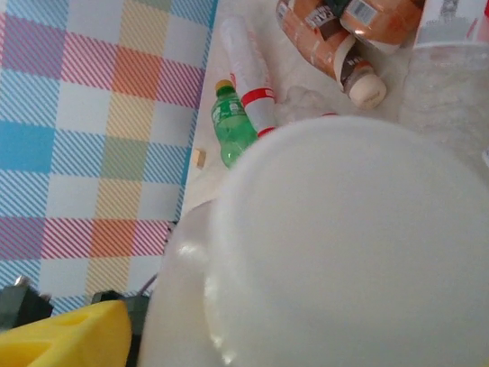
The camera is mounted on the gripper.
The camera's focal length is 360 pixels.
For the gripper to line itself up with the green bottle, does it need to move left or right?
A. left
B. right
A
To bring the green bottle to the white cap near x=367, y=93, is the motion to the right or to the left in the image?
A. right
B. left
A
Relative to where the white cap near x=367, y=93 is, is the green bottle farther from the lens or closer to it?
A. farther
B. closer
A
